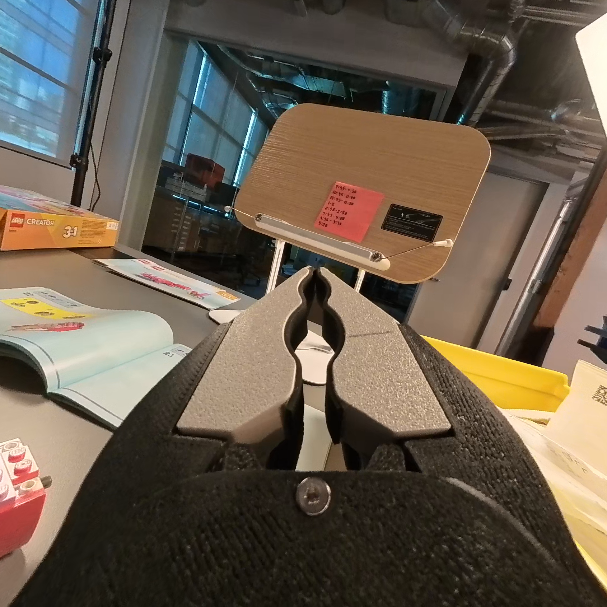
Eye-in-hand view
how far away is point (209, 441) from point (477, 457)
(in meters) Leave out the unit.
0.056
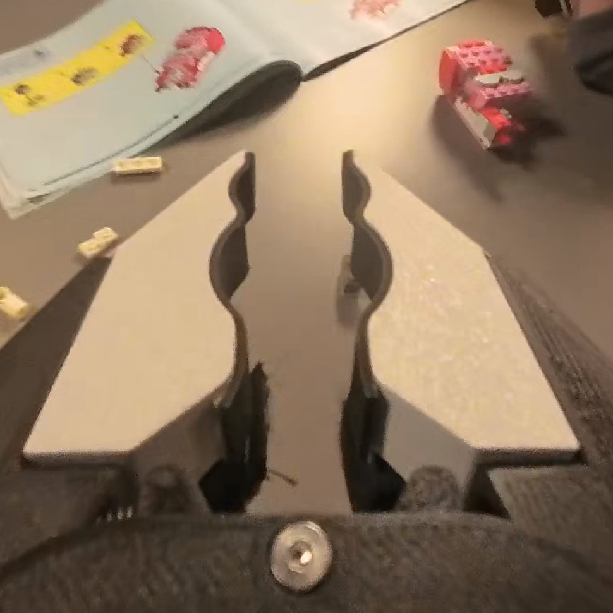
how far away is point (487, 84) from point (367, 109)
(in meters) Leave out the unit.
0.073
